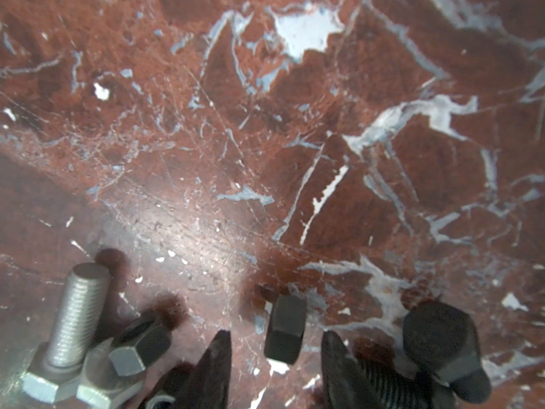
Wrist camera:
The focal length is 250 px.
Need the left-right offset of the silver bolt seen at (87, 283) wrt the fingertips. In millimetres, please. Close to 75 millimetres to the left.
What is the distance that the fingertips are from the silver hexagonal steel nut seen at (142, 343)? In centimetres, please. About 5.1 centimetres from the silver hexagonal steel nut seen at (142, 343).
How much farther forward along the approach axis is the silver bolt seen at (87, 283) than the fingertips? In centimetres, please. Approx. 1.2 centimetres.
